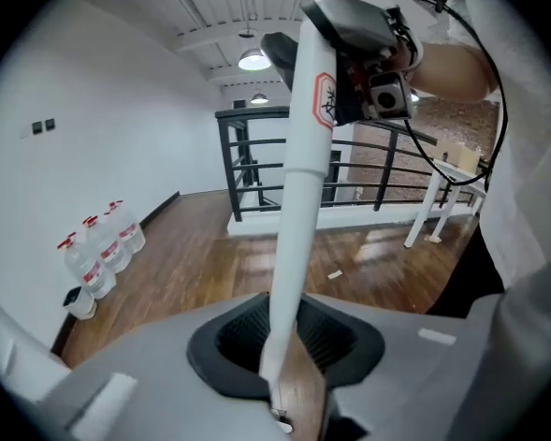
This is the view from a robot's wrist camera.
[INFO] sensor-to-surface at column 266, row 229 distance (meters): 1.3
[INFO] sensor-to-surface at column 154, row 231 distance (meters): 1.4
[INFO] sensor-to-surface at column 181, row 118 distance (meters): 2.2
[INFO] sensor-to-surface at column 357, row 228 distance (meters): 1.3
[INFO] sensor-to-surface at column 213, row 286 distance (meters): 0.8
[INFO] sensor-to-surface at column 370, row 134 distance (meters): 4.5
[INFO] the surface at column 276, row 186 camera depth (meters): 1.2
